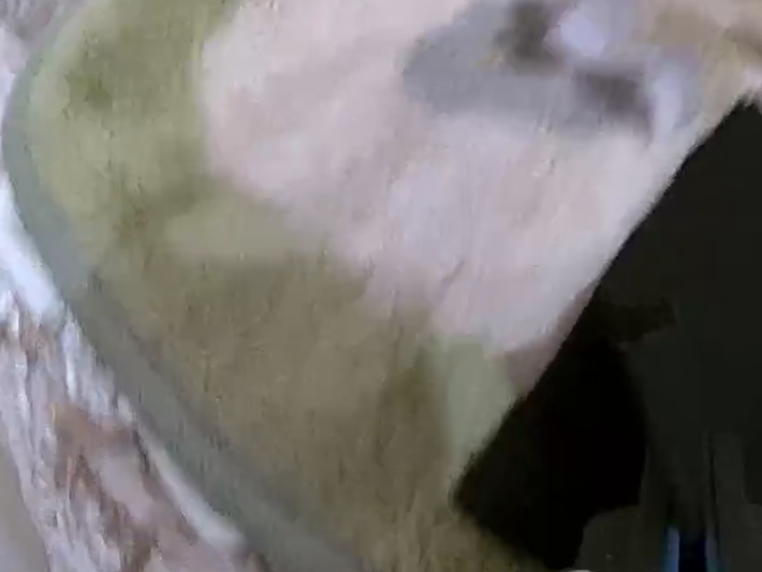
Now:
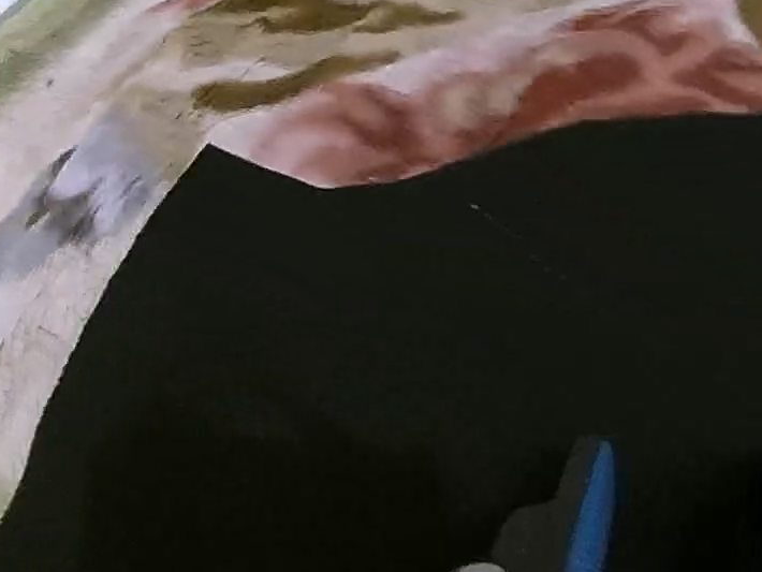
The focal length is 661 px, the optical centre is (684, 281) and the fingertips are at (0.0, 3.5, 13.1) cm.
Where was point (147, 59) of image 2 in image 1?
out of view
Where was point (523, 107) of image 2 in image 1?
out of view
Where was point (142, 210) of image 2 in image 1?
[687, 132]
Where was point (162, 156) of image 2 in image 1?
[712, 87]
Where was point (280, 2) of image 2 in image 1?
out of view
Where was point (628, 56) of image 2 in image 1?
out of view
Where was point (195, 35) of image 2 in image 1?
out of view
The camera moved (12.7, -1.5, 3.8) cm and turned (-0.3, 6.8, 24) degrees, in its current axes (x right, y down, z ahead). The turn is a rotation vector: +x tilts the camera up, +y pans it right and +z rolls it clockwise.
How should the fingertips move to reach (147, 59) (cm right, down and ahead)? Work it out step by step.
Match in image 1: out of view, so can't triangulate
Depth: about 18.6 cm
Right of the camera: about -21.3 cm
Down from the camera: about -8.8 cm
Offset = (right, down, depth) - fingertips = (-21.3, -8.8, 18.6) - (0.0, 3.5, 13.1) = (-21.3, -12.3, 5.5) cm
Between the fingers? no
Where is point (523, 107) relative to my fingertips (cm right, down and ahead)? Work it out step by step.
Match in image 1: out of view, so can't triangulate
Depth: about 22.0 cm
Right of the camera: about -5.6 cm
Down from the camera: about -6.1 cm
Offset = (right, down, depth) - fingertips = (-5.6, -6.1, 22.0) - (0.0, 3.5, 13.1) = (-5.6, -9.6, 8.9) cm
Between the fingers? no
